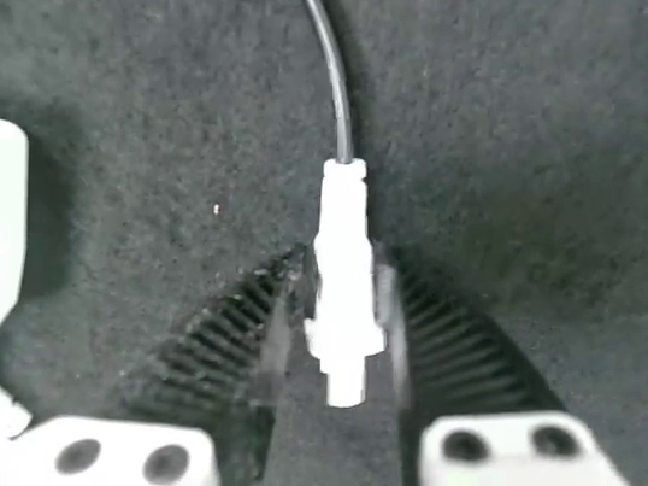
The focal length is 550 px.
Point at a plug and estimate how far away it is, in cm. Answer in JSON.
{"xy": [345, 334], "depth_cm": 11.7}
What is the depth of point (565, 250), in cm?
11.9
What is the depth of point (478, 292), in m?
0.125
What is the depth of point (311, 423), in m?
0.143
